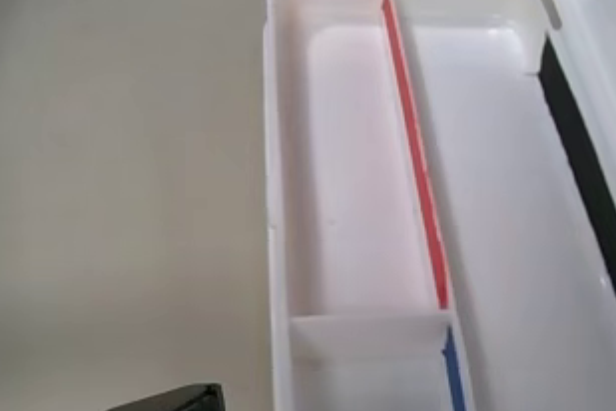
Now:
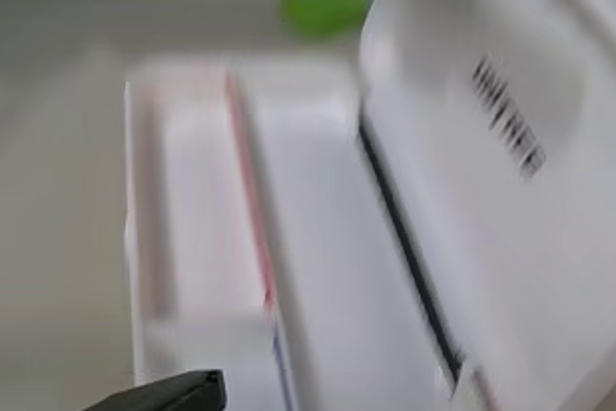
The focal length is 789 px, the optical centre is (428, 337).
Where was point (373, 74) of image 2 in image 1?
[570, 3]
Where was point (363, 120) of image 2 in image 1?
[550, 57]
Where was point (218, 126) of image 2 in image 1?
[371, 52]
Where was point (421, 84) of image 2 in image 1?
out of view
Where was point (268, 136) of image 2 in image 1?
[431, 69]
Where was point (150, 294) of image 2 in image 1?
[293, 272]
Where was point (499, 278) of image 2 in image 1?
out of view
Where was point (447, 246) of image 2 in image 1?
out of view
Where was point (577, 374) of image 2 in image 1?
out of view
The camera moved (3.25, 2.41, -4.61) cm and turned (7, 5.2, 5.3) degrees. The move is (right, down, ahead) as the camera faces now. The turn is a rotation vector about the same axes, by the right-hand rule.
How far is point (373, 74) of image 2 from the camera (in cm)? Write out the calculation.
In image 1: (570, 3)
Lens distortion: small
Without the rotation = (570, 3) rotated by (-7, -5.2, -5.3) degrees = (467, 107)
Disparity in x = 467 - 373 = 94 px
Pixels from centre = 467 - 428 = 39 px
Depth = (focal length · move right - pixels from centre · move ahead) / disparity = (789 · 3.25 - 39 · (-4.61)) / 94 = (2564.25 - (-179.79)) / 94 = 2744.04 / 94 = 29.2 cm
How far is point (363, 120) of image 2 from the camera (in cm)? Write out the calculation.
In image 1: (550, 57)
Lens distortion: small
Without the rotation = (550, 57) rotated by (-7, -5.2, -5.3) degrees = (454, 157)
Disparity in x = 454 - 363 = 91 px
Pixels from centre = 454 - 428 = 26 px
Depth = (focal length · move right - pixels from centre · move ahead) / disparity = (789 · 3.25 - 26 · (-4.61)) / 91 = (2564.25 - (-119.86)) / 91 = 2684.11 / 91 = 29.5 cm
